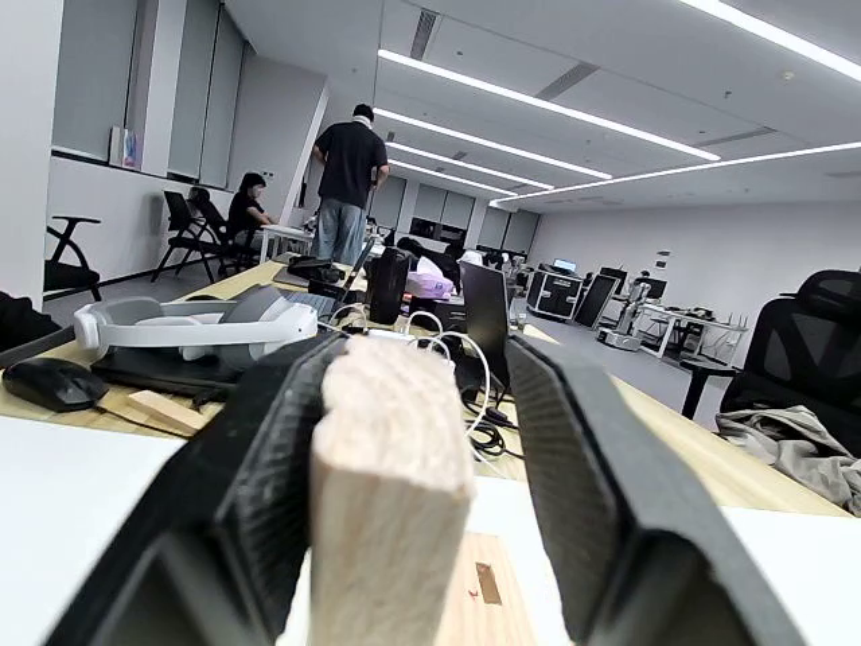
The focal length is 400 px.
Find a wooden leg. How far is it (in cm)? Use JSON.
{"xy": [392, 497], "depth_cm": 6.2}
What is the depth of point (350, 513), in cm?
6.3
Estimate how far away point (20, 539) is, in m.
0.26
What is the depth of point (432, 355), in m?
0.09
